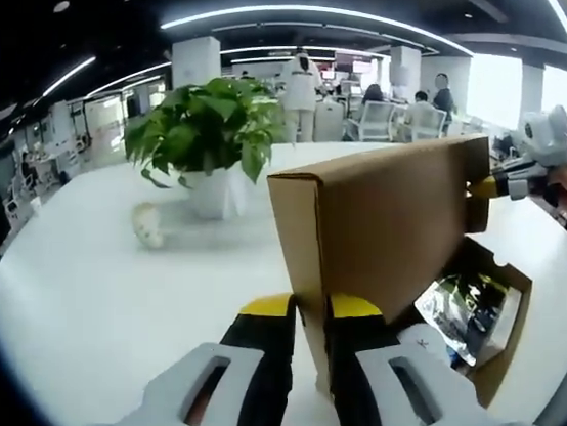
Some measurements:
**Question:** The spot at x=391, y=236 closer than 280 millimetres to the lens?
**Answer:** Yes.

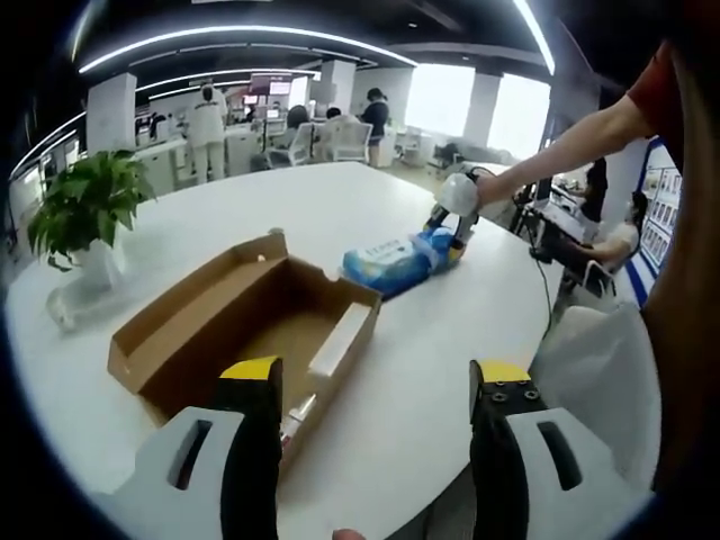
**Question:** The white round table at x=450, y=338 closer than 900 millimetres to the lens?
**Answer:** Yes.

